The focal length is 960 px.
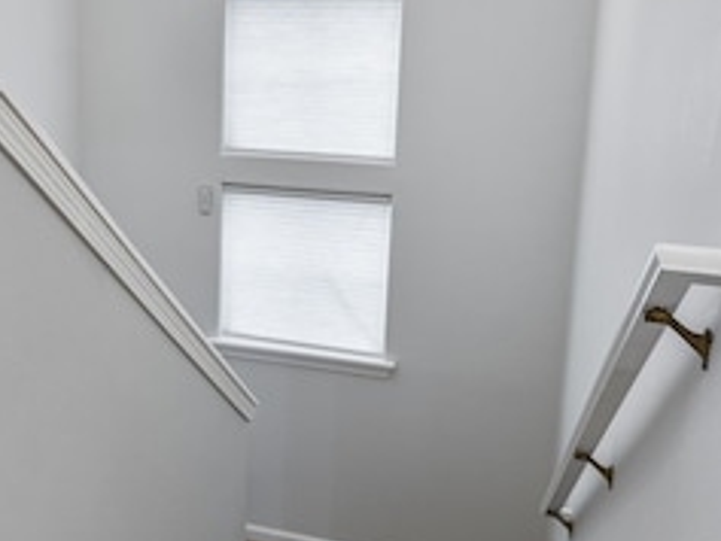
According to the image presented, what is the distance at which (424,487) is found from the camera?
14.9 feet

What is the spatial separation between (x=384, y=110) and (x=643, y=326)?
275 centimetres

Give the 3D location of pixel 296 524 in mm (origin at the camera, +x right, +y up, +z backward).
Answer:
(-332, -1199, -4714)

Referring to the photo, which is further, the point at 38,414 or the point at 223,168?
the point at 223,168

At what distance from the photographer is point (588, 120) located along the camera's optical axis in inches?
152

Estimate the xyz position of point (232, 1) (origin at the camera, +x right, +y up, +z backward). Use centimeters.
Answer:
(-57, 119, -413)

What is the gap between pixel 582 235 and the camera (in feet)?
12.5

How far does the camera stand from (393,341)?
4.40 m

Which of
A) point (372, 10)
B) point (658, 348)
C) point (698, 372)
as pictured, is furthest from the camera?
point (372, 10)

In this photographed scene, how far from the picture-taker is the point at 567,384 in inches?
158

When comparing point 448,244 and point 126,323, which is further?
point 448,244

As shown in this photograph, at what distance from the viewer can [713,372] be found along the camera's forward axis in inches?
56.1

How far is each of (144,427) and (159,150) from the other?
2.24m

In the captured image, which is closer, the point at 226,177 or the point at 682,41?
the point at 682,41

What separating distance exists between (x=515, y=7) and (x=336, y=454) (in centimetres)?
212

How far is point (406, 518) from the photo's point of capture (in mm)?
4585

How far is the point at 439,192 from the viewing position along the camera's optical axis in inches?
164

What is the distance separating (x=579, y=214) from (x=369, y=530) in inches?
69.6

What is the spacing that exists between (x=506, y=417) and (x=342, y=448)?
2.44ft

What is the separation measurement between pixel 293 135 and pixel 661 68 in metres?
2.26

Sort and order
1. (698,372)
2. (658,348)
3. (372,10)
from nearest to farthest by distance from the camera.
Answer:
(698,372) < (658,348) < (372,10)

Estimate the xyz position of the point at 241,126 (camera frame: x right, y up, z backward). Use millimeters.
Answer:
(-544, 657, -4300)

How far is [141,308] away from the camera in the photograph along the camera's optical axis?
216 centimetres
